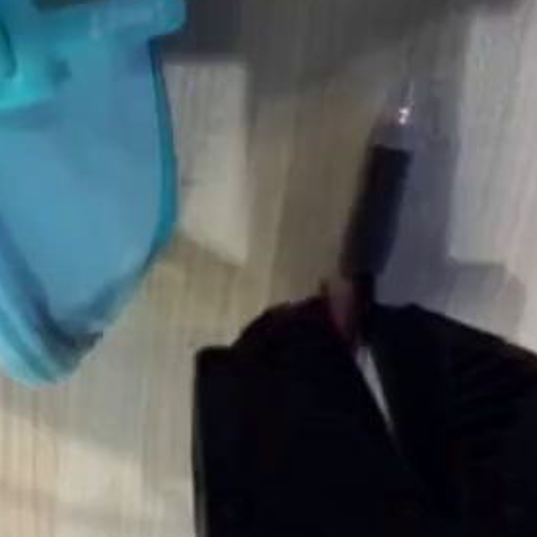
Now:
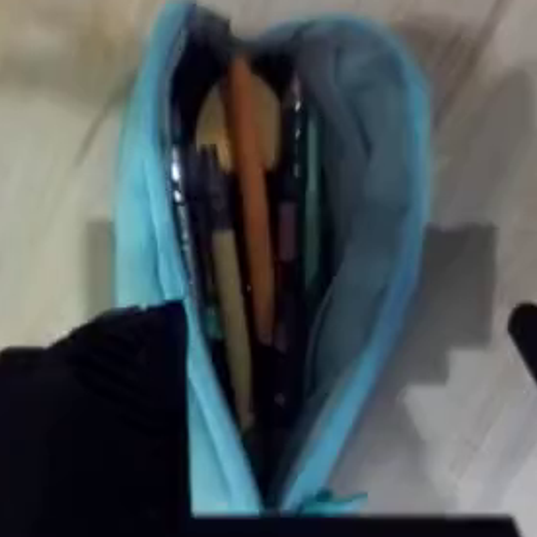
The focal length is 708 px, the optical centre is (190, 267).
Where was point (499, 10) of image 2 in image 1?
out of view
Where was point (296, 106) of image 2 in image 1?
out of view
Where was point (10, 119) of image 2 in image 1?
out of view
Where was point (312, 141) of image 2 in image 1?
out of view
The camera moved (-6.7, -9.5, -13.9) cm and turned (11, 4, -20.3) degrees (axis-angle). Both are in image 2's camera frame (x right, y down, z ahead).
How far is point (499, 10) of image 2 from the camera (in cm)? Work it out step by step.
Same point in image 1: out of view, so can't triangulate
Estimated depth ≈ 31.2 cm
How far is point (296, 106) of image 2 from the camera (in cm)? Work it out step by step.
Same point in image 1: out of view, so can't triangulate
Estimated depth ≈ 28.3 cm
